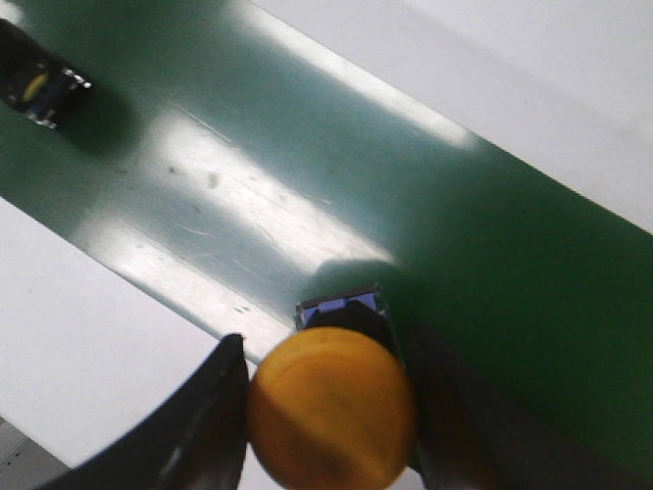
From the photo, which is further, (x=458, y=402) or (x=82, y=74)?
(x=82, y=74)

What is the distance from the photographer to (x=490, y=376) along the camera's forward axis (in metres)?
0.203

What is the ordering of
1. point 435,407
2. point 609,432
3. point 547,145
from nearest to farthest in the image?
point 435,407 < point 609,432 < point 547,145

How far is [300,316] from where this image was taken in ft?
0.498

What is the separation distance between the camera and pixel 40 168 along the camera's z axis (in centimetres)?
21.7

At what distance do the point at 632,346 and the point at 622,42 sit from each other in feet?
0.656

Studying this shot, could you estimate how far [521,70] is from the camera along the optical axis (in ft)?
1.006

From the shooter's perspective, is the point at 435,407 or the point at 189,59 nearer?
the point at 435,407

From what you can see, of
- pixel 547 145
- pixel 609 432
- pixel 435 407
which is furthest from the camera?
pixel 547 145

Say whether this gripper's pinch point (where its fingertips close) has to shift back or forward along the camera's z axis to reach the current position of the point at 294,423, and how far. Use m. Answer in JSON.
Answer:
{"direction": "back", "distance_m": 0.021}

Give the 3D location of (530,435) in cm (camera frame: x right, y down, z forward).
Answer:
(2.9, 2.9, 7.3)

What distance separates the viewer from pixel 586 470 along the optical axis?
64 millimetres

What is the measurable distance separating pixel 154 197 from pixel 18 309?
0.540 ft

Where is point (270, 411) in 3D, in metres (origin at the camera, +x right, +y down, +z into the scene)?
(-0.011, 0.034, 0.097)

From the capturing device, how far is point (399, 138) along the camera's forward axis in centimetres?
21.1

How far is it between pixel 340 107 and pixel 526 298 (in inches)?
4.34

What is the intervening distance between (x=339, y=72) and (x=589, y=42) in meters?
0.184

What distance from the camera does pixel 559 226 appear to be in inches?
8.01

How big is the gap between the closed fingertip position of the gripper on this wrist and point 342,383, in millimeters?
19

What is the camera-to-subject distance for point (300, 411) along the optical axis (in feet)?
0.318

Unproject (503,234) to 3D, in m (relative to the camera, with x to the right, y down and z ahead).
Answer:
(0.071, 0.000, 0.204)

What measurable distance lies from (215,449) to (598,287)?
0.179 meters

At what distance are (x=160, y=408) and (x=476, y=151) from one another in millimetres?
167

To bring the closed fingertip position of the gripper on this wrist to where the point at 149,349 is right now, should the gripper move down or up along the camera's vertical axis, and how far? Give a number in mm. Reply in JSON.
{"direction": "down", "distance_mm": 38}

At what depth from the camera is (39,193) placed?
0.217 metres

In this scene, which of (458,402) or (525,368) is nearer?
(458,402)

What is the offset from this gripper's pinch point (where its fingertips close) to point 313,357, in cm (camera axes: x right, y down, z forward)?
(-0.4, -0.7, -1.7)
